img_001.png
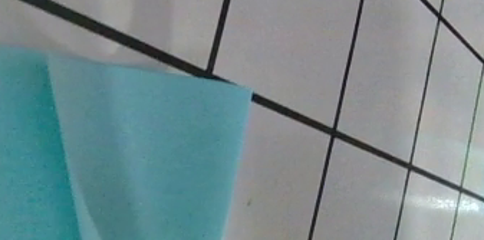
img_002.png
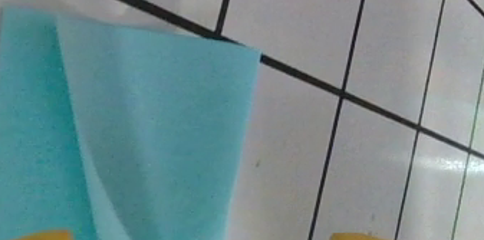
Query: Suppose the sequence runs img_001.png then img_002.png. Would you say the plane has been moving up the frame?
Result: yes
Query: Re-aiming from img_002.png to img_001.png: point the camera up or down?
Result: up
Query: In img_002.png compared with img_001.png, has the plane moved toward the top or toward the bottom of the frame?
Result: toward the top
